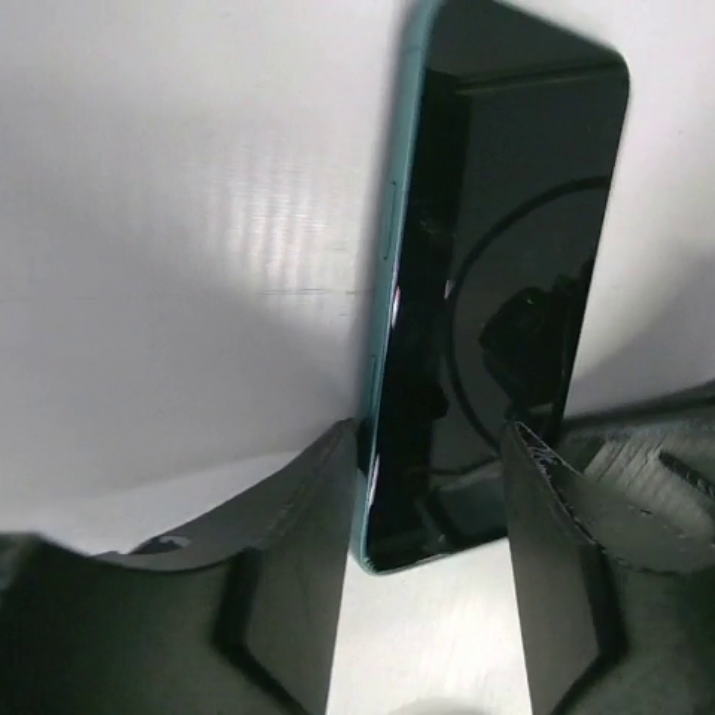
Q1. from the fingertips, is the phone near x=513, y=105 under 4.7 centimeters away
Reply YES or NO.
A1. NO

